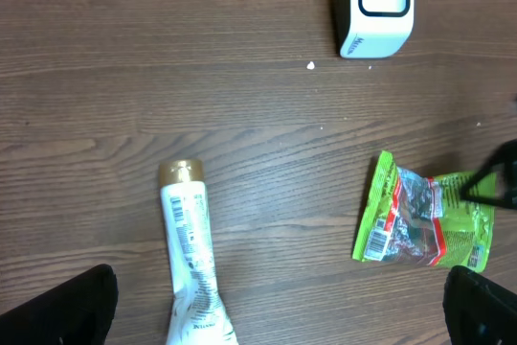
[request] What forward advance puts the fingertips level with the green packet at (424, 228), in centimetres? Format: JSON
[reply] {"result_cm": 25.4}
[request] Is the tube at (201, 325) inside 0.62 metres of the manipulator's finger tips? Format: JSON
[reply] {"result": true}
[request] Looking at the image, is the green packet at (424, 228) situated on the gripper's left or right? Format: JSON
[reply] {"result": "right"}
